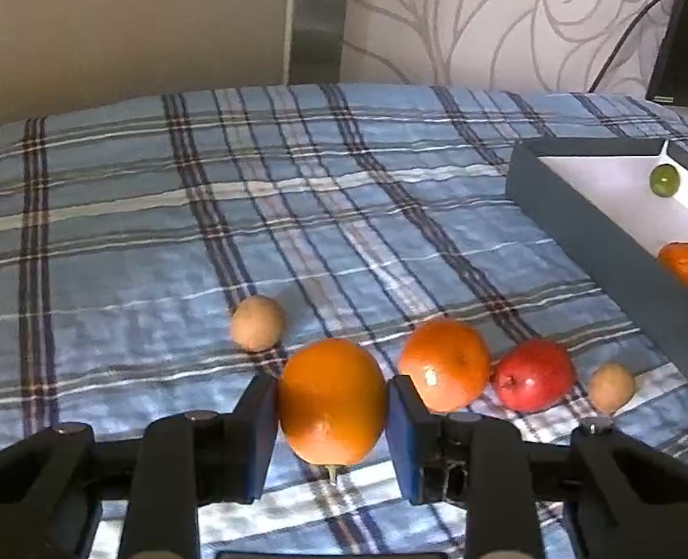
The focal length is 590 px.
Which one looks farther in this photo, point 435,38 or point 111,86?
point 435,38

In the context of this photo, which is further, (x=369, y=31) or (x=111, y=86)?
(x=369, y=31)

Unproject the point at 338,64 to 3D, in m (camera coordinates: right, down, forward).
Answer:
(-0.005, -0.208, 0.553)

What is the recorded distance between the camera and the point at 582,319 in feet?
1.017

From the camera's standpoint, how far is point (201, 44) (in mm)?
502

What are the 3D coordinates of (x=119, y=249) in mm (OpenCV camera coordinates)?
(-124, -16, 312)

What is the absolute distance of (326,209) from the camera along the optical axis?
1.210ft

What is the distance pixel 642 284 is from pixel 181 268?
0.819 ft

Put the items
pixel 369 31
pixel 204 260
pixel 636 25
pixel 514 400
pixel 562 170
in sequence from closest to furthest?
pixel 514 400
pixel 204 260
pixel 562 170
pixel 369 31
pixel 636 25

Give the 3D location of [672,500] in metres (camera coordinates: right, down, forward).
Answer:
(0.050, 0.034, 0.076)

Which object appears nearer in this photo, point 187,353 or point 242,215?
point 187,353

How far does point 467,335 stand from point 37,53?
0.439 m

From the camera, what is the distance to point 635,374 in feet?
0.913

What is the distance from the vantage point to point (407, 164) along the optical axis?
428 mm

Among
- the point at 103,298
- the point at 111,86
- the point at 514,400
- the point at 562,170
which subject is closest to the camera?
the point at 514,400

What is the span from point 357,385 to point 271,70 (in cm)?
46.1

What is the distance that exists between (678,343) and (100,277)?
1.002 feet

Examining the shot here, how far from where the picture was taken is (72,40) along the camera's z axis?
1.491 ft

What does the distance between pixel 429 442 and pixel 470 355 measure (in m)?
0.135

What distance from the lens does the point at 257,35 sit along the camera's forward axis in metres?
0.515

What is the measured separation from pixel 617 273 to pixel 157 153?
30.5cm

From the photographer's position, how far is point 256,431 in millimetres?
112

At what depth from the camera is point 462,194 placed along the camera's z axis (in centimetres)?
40.5
